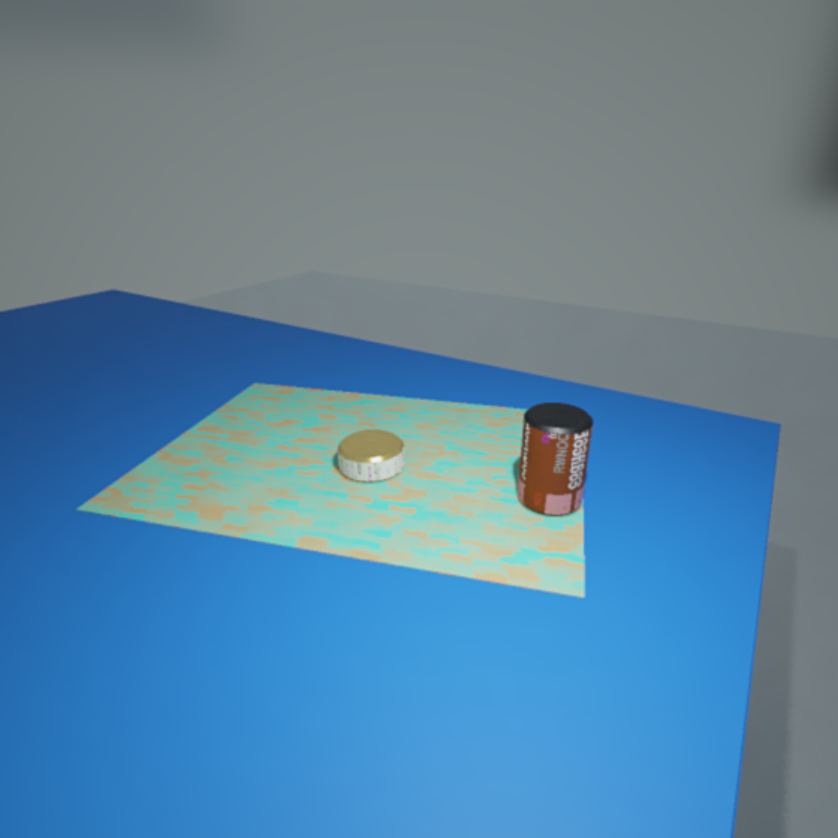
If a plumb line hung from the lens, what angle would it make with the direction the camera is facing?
64 degrees
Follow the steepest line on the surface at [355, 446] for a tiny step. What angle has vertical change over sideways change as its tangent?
0 degrees
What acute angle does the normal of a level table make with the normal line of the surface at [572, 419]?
1 degree
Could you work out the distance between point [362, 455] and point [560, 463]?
23.7 centimeters
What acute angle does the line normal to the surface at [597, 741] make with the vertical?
0 degrees
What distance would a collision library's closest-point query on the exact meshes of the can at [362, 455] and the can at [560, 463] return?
14.9 centimeters
